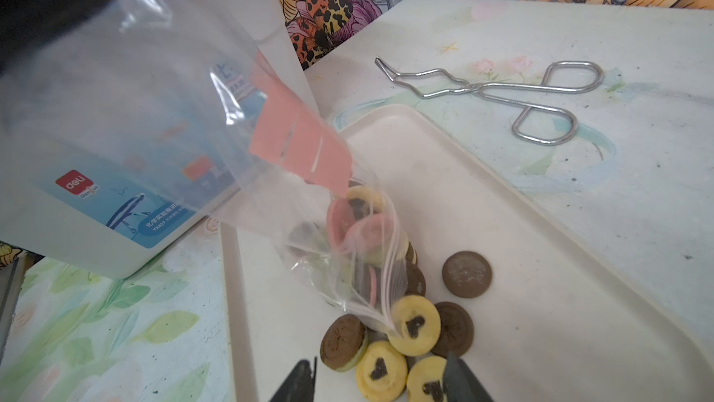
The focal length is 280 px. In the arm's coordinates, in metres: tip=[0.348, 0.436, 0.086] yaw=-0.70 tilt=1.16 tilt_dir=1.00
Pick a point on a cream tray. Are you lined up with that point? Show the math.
Cream tray: pixel (568, 297)
Going straight down, the gripper lands at: (417, 397)
Gap right in the picture ≈ 0.087 m
Gap up in the picture ≈ 0.042 m
Picture right, in the arm's axes = (cos(yaw), sin(yaw)) = (cos(-0.70), sin(-0.70)) = (0.765, -0.644)
Picture up, in the arm's axes = (-sin(yaw), cos(yaw)) = (0.644, 0.765)
Move = gap right × picture right + gap up × picture up = 0.087 × (0.765, -0.644) + 0.042 × (0.644, 0.765) = (0.094, -0.024) m
Goal = tip + move = (0.348, 0.436) + (0.094, -0.024) = (0.442, 0.412) m
Distance to move = √(0.094² + (-0.024)²) = 0.097 m
Lined up (within 0.02 m)? 0.097 ≥ 0.02, so no
